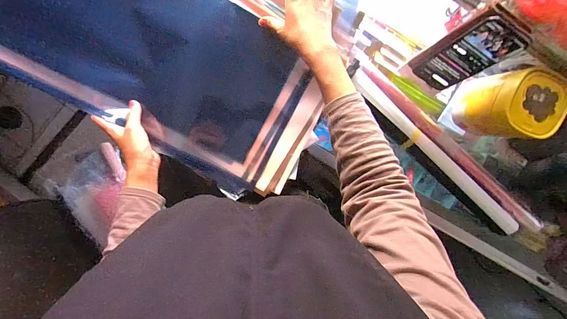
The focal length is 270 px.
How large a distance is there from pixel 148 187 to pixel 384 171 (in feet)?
1.203

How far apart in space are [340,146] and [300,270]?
0.658 feet

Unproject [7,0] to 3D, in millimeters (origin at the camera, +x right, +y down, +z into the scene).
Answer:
(-452, -260, 440)

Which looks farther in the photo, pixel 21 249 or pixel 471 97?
pixel 21 249

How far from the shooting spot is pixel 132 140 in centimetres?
43.4

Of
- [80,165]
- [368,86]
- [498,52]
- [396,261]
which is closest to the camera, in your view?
[396,261]

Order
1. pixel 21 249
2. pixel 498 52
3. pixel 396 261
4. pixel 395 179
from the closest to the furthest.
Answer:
pixel 396 261 → pixel 395 179 → pixel 498 52 → pixel 21 249

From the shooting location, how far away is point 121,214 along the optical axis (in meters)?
0.411

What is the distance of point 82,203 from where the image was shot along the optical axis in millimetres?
853

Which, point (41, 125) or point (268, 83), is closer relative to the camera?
point (268, 83)

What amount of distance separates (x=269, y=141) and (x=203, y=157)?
4.90 inches

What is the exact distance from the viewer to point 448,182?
0.561 m

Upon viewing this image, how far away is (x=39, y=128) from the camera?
138.5 centimetres

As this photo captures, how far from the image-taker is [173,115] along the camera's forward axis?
49.4cm

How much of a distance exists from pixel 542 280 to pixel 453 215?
0.767ft

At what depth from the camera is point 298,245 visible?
280 mm

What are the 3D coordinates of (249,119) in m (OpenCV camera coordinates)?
(-0.064, -0.074, 0.503)

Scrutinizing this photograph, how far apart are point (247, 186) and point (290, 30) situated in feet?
0.891

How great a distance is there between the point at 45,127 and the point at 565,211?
208.9cm

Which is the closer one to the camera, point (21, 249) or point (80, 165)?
point (21, 249)

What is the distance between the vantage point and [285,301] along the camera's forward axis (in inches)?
8.22

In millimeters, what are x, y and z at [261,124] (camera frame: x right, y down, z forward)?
(-42, -64, 500)

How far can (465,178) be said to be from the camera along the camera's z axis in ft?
1.827
